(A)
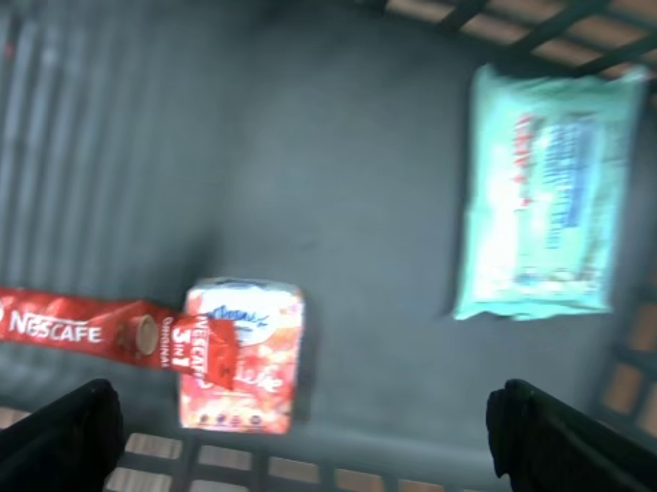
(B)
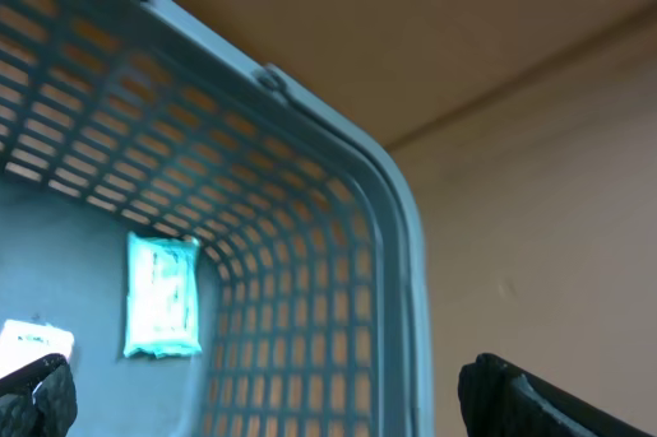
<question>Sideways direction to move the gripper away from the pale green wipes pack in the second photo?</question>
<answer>Right.</answer>
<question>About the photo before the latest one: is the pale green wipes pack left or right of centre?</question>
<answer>Right.</answer>
